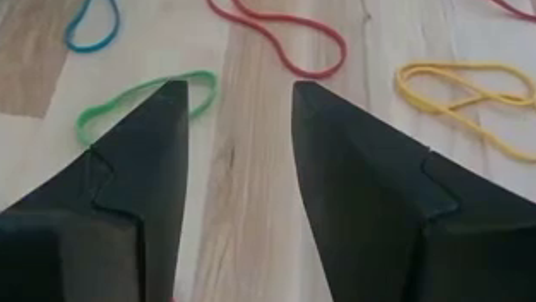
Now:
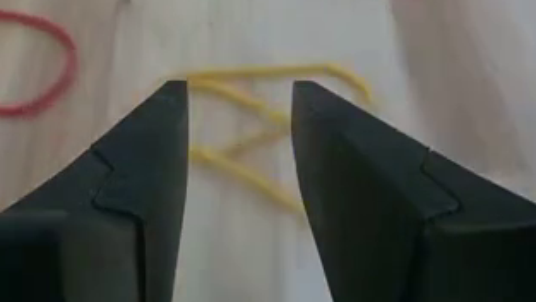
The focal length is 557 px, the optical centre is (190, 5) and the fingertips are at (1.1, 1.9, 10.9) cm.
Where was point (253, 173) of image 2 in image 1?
[468, 121]
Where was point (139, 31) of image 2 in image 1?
[379, 36]
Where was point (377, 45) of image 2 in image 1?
[533, 56]
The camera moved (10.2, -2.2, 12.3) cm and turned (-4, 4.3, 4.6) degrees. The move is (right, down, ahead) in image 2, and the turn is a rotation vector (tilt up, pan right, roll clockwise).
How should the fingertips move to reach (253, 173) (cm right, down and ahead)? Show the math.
In image 1: (468, 121)
Lens distortion: small
With the camera's turn undone = (468, 121) rotated by (4, -4.3, -4.6) degrees = (421, 58)
Parallax in x = 421 - 253 = 168 px
Pixels from centre = 421 - 190 = 231 px
Depth = (focal length * move right - pixels from centre * move ahead) / parallax = (557 * 10.2 - 231 * 12.3) / 168 = (5681.4 - 2841.3) / 168 = 2840.1 / 168 = 16.9 cm
Right of the camera = (x - centre x) * depth / focal length = (253 - 190) * 16.9 / 557 = 1.9 cm
Down from the camera = (y - centre y) * depth / focal length = (173 - 5) * 16.9 / 557 = 5.1 cm
Offset = (right, down, depth) - fingertips = (1.9, 5.1, 16.9) - (1.1, 1.9, 10.9) = (0.8, 3.2, 6.0) cm
Is that point where the fingertips would close? no
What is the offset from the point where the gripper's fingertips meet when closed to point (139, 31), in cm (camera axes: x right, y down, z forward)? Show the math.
In image 1: (379, 36)
Lens distortion: small
With the camera's turn undone = (379, 36) rotated by (4, -4.3, -4.6) degrees = (334, -16)
Parallax in x = 334 - 139 = 195 px
Pixels from centre = 334 - 190 = 144 px
Depth = (focal length * move right - pixels from centre * move ahead) / parallax = (557 * 10.2 - 144 * 12.3) / 195 = (5681.4 - 1771.2) / 195 = 3910.2 / 195 = 20.1 cm
Right of the camera = (x - centre x) * depth / focal length = (139 - 190) * 20.1 / 557 = -1.8 cm
Down from the camera = (y - centre y) * depth / focal length = (31 - 5) * 20.1 / 557 = 0.9 cm
Offset = (right, down, depth) - fingertips = (-1.8, 0.9, 20.1) - (1.1, 1.9, 10.9) = (-2.9, -1.0, 9.2) cm
Is that point where the fingertips would close? no
